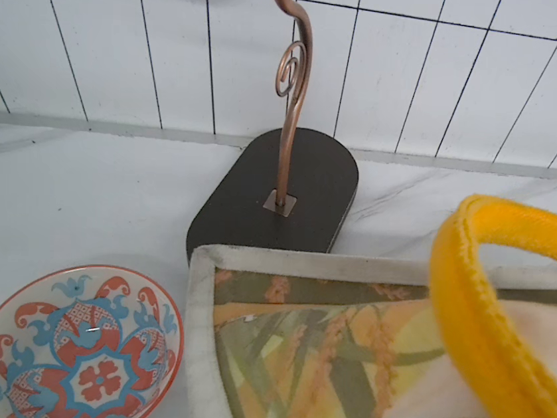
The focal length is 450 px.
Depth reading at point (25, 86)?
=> About 49 centimeters.
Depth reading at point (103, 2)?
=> About 43 centimeters.
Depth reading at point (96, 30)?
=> About 45 centimeters.
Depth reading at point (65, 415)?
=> About 29 centimeters.
